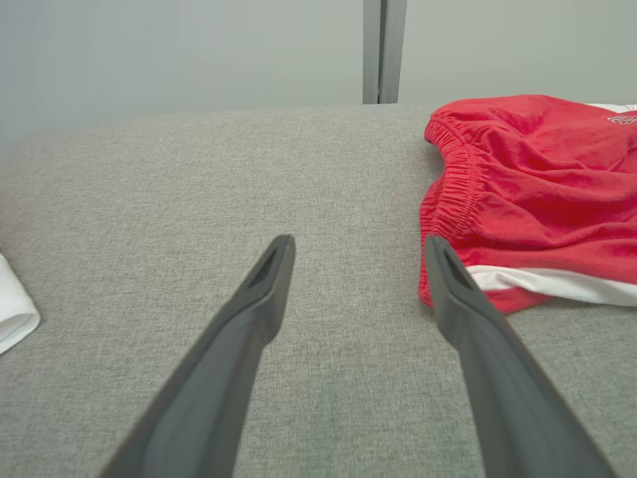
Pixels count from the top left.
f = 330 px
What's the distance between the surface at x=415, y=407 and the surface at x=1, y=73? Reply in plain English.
As the crow flies, the surface at x=415, y=407 to the surface at x=1, y=73 is 868 mm.

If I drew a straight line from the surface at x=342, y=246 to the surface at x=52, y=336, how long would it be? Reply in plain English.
The distance separating the surface at x=342, y=246 and the surface at x=52, y=336 is roughly 162 mm.

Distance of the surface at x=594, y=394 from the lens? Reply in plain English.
The surface at x=594, y=394 has a depth from the camera of 134 mm.

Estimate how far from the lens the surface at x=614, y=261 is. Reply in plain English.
The surface at x=614, y=261 lies at roughly 156 mm from the camera.

